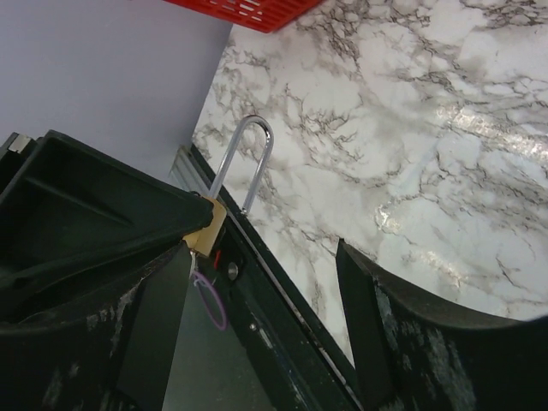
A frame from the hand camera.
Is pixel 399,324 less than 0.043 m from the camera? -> No
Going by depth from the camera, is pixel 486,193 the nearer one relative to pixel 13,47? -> Yes
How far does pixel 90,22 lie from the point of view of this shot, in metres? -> 0.585
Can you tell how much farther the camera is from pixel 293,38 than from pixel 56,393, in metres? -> 0.458
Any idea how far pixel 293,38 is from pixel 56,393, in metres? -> 0.550
